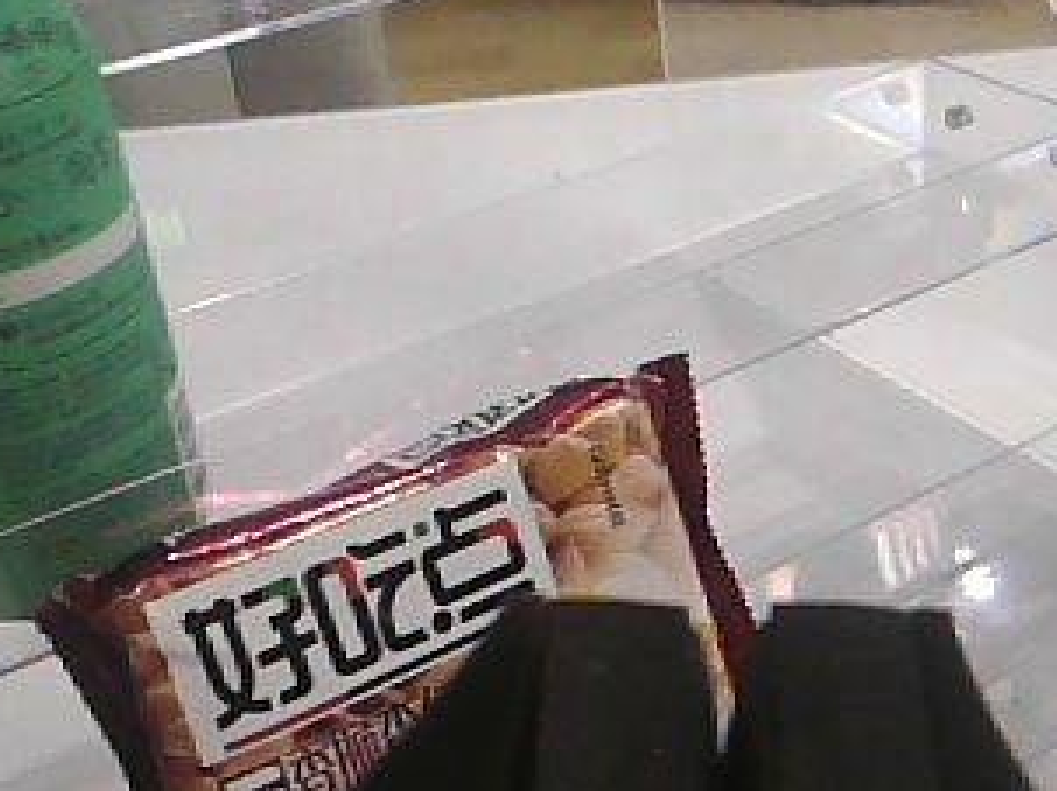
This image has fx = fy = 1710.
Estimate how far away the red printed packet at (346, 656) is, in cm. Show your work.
Real size: about 13.3 cm
Edge pixels: (115, 744), (707, 521)
Apparent size = sqrt((707 - 115)^2 + (744 - 521)^2) = 633 px
Depth = focal length * real size / apparent size = 1710 * 13.3 / 633 = 35.9 cm
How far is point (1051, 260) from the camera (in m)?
0.708
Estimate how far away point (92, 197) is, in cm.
34.0
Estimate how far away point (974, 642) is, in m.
0.494
